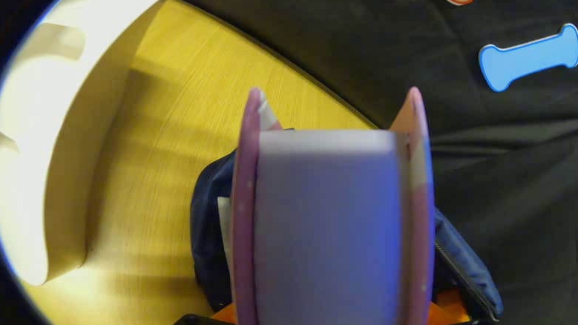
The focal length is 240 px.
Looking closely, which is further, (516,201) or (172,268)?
(516,201)

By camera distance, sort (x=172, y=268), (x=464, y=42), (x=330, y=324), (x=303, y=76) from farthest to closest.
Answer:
(x=303, y=76), (x=464, y=42), (x=172, y=268), (x=330, y=324)

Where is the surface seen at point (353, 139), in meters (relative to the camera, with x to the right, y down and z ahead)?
(0.022, -0.009, 0.078)

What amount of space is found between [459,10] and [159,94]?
17.75 inches

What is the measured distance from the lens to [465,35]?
0.876ft

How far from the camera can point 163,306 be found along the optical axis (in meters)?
0.19

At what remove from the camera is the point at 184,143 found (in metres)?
0.27

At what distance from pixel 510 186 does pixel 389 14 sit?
0.75 metres

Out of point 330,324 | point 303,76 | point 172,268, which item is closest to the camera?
point 330,324

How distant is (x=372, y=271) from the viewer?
0.07 m

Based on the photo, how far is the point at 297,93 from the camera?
1.427 ft

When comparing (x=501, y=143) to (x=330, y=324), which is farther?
(x=501, y=143)

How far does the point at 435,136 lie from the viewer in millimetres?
566

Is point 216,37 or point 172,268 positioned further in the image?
point 216,37

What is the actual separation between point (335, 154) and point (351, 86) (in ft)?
1.47

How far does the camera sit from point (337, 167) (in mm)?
76

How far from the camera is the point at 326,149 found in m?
0.08

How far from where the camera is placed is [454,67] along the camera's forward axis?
1.128 ft

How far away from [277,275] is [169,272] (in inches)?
8.21

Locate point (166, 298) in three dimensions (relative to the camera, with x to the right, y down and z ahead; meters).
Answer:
(-0.144, 0.160, 0.193)

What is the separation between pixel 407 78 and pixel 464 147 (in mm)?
378

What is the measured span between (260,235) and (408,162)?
5.7cm

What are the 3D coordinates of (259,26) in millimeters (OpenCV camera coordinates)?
(-66, -271, 357)
